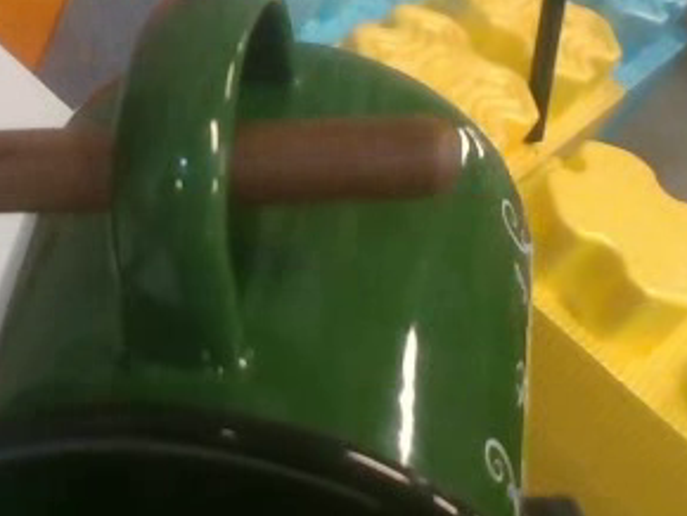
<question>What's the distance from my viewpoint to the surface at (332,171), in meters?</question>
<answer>about 0.156 meters</answer>
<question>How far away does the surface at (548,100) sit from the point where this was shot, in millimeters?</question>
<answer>about 964 millimeters</answer>
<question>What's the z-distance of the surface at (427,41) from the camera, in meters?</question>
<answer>about 0.920 meters</answer>
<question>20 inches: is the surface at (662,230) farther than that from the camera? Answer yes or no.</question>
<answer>yes</answer>
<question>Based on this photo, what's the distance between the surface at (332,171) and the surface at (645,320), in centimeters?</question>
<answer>about 72.1 centimeters</answer>
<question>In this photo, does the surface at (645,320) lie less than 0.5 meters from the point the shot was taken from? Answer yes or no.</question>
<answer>no</answer>
